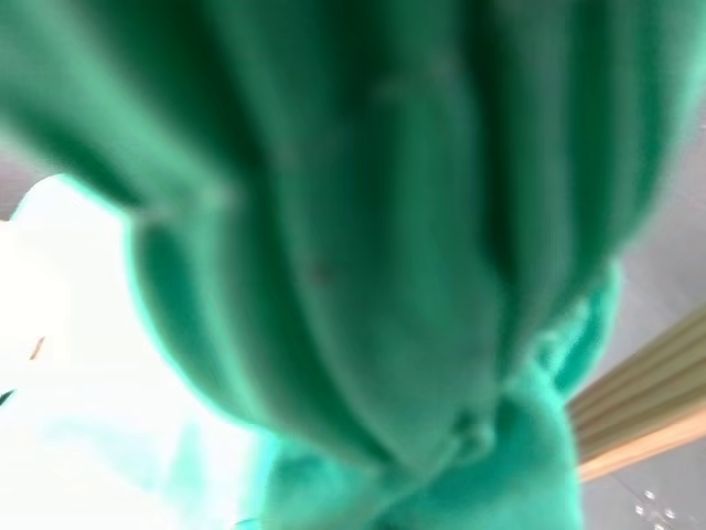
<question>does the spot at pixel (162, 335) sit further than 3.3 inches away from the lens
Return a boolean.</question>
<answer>False</answer>
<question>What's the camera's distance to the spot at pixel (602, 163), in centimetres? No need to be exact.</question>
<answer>Maybe 5 centimetres.</answer>
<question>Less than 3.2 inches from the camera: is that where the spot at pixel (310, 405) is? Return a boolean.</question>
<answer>True</answer>
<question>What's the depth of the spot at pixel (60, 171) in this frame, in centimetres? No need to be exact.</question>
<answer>5 centimetres.</answer>
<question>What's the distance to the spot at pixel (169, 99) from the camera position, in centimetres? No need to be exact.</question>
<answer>The depth is 4 centimetres.</answer>
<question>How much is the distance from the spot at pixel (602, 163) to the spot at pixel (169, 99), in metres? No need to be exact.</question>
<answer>Close to 0.05 metres.</answer>
